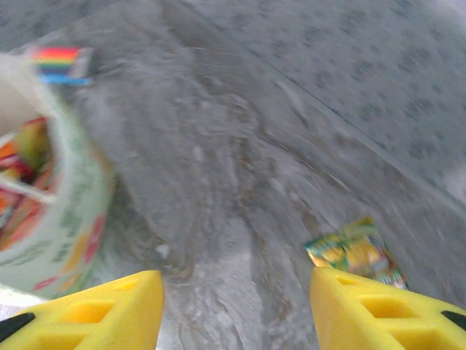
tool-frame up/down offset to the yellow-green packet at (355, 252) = 20.9cm down
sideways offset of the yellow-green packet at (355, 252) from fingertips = 17.9cm to the right
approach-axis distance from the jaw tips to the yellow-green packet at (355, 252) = 25.8cm
